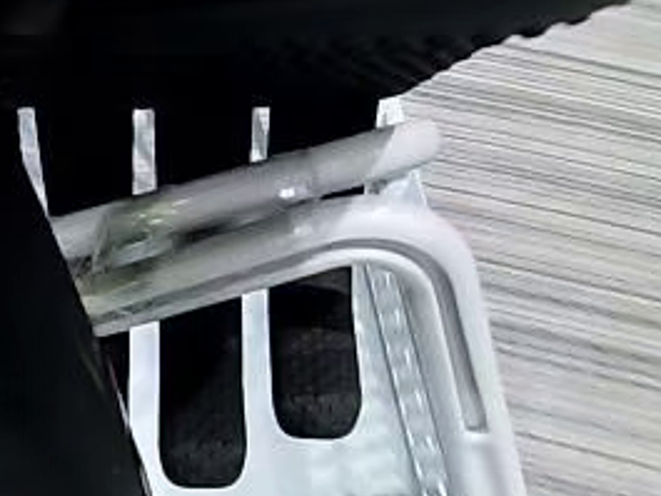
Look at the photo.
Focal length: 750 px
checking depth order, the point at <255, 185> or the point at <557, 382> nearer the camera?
The point at <255, 185>
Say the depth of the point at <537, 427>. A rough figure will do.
Roughly 0.68 m
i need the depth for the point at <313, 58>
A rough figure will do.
Roughly 0.07 m
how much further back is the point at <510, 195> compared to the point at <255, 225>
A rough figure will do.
Roughly 0.70 m
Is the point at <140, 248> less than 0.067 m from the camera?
No
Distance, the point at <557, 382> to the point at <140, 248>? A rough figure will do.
Roughly 0.65 m
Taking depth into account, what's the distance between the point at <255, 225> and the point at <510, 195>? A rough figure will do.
Roughly 0.72 m
